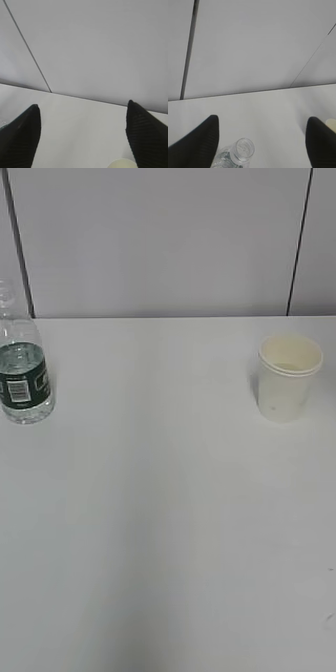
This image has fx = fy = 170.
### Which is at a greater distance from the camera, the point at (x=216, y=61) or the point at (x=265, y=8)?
Probably the point at (x=216, y=61).

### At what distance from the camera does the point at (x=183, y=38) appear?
Approximately 33.5cm.

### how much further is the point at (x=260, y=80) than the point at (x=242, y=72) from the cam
Around 7.5cm, I think.

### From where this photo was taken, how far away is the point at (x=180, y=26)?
Its depth is about 31.6cm.

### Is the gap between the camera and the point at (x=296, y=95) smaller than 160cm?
yep

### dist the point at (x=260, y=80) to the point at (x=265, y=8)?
About 25.7cm, straight-line.

